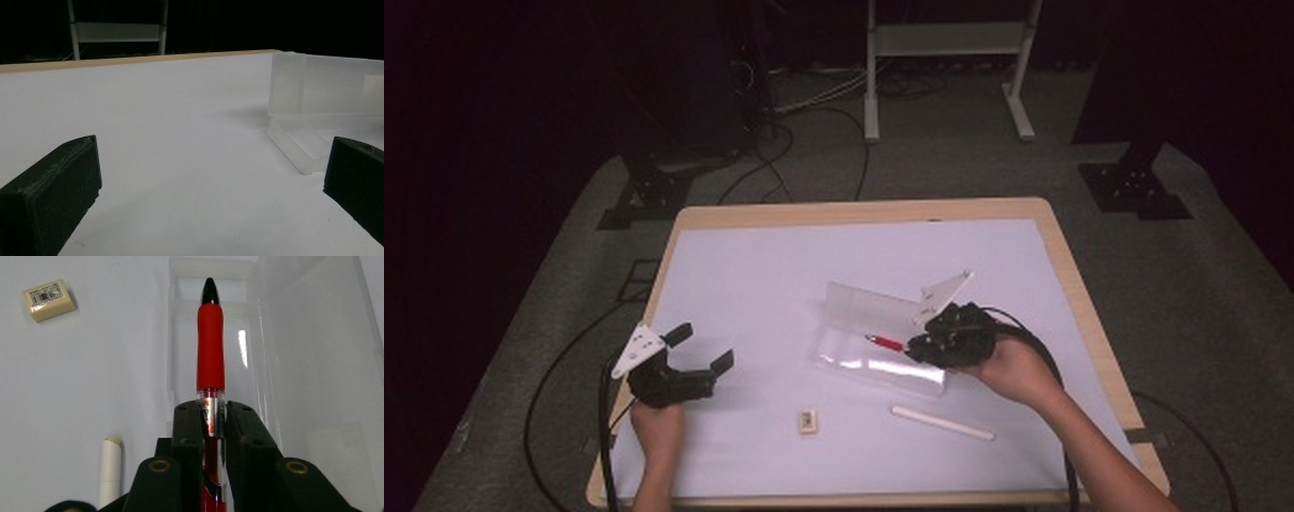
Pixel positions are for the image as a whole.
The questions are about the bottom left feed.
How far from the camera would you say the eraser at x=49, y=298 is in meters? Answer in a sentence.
I'd say 0.206 meters.
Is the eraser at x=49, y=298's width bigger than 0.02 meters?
Yes
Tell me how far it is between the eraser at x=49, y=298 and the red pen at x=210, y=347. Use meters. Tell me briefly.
Roughly 0.161 meters.
